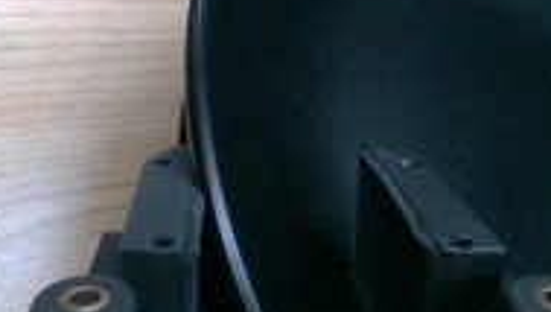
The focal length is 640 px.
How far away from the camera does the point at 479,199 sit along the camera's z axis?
6.94 inches

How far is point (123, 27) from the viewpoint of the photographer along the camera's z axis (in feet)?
0.545

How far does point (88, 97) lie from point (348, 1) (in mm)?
71

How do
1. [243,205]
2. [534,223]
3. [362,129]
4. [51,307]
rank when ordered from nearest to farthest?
[51,307] < [243,205] < [362,129] < [534,223]

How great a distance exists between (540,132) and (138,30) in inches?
4.79

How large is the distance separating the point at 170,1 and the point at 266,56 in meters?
0.059

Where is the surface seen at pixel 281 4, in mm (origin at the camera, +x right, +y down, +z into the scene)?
(1, -34, 142)

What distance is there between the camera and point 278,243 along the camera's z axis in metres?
0.105

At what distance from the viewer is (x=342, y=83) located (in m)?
0.160

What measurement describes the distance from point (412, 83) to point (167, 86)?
67 millimetres

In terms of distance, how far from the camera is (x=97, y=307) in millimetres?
66

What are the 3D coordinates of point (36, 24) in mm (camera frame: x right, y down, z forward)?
(-60, -33, 154)

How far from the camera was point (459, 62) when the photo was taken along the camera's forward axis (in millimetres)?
189

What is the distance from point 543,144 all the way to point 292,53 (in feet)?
0.304

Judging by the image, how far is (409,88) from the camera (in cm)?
17.6

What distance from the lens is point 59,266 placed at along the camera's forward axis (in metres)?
0.128

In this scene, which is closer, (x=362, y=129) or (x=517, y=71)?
(x=362, y=129)

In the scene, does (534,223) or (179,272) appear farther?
(534,223)

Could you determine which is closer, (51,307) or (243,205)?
(51,307)

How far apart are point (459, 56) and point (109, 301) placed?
0.487 ft

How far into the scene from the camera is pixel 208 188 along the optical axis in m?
0.086

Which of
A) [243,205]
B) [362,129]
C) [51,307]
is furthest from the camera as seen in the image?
[362,129]

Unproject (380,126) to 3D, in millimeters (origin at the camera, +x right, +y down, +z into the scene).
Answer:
(26, -7, 165)
